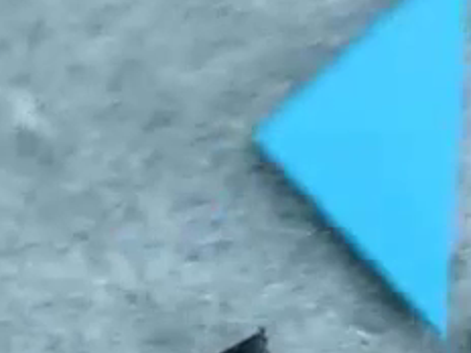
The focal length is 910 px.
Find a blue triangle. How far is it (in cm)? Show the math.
Location: (382, 136)
Opposite edges: (259, 125), (462, 141)
Size in pixels = √((462 - 259)² + (141 - 125)²) = 204 px
Real size ≈ 2.5 cm
Distance from the camera = focal length × real size / size in pixels = 910 × 2.5 / 204 = 11.2 cm
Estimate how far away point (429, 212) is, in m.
0.114
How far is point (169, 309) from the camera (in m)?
0.124
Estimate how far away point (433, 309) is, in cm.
11.7
